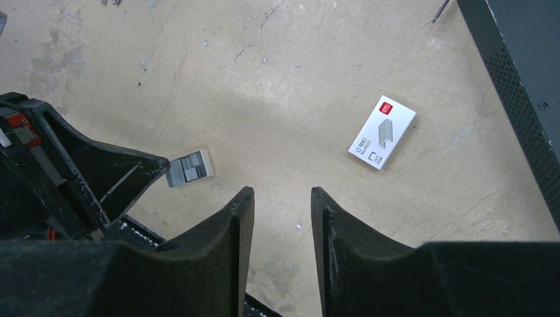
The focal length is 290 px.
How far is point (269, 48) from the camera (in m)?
0.278
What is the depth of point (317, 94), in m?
0.266
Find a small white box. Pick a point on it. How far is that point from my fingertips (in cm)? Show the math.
Where the fingertips would meet: pixel (282, 192), depth ≈ 15.0 cm
Small white box: pixel (391, 117), depth ≈ 23.1 cm
Ahead = object depth - fingertip depth = 23.1 - 15.0 = 8.1 cm
Right of the fingertips ≈ 8.8 cm
Down from the fingertips ≈ -5.2 cm
Straight-line distance = sqrt(ahead^2 + right^2 + down^2) = sqrt(8.1^2 + 8.8^2 + (-5.2)^2) = 13.0 cm
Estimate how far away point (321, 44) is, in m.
0.261
